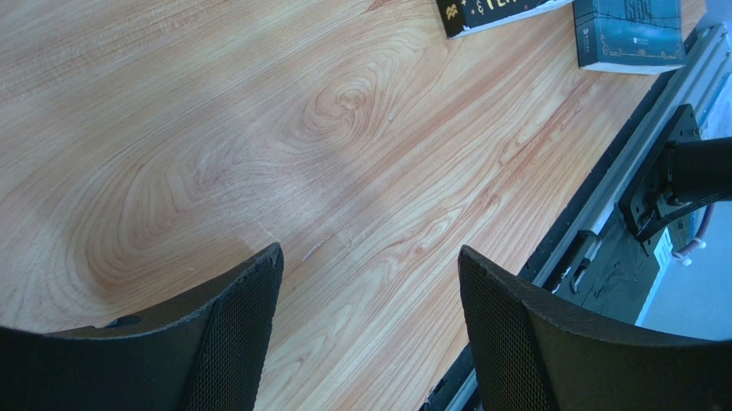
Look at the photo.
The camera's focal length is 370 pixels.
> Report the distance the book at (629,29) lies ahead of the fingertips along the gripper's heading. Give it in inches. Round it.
10 in
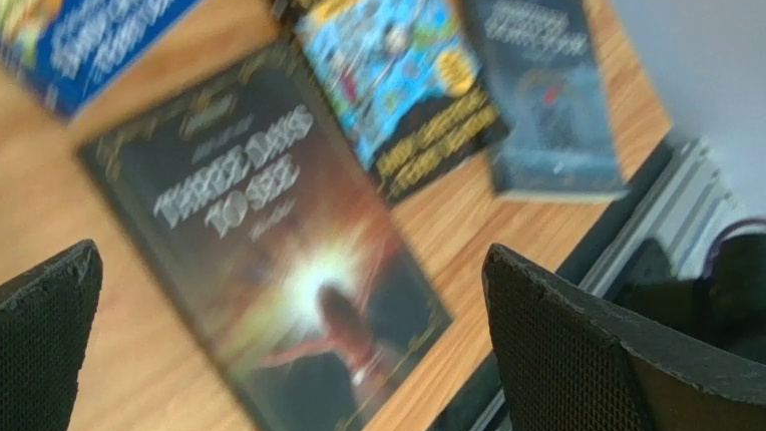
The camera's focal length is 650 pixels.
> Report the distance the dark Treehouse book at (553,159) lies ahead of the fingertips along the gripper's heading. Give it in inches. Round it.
11 in
